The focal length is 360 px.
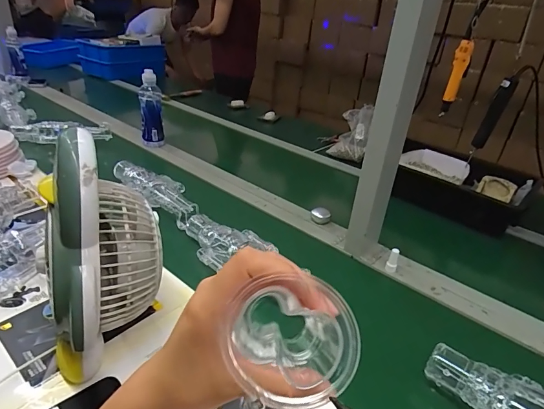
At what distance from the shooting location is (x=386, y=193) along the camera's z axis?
72.9 cm

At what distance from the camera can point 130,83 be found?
204.8 cm

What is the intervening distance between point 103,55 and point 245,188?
4.892 ft

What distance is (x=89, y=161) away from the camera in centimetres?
41.0

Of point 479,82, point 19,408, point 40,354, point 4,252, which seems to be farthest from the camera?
point 479,82

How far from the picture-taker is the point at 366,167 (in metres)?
0.695

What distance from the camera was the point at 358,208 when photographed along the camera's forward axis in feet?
2.430

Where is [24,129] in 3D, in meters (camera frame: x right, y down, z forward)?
(-0.793, -0.241, 1.167)

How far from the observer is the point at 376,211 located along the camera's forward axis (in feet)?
2.440

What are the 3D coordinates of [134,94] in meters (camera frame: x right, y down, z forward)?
(-0.773, -0.614, 2.044)

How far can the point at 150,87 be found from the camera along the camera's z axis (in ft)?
3.781

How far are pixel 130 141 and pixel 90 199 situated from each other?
915mm

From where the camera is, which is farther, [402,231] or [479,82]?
[479,82]

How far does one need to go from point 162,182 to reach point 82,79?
5.785 ft

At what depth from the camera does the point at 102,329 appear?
485mm

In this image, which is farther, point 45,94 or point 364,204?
point 45,94

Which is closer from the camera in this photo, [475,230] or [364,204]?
[364,204]

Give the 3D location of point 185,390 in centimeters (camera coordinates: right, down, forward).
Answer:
(-5.1, 11.0, 21.5)

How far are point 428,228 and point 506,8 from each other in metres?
2.113

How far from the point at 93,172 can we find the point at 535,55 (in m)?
2.794

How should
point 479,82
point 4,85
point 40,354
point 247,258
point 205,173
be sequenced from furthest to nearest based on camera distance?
point 479,82 > point 4,85 > point 205,173 > point 40,354 > point 247,258

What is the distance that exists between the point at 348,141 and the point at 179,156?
580 mm

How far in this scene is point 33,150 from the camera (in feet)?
3.905
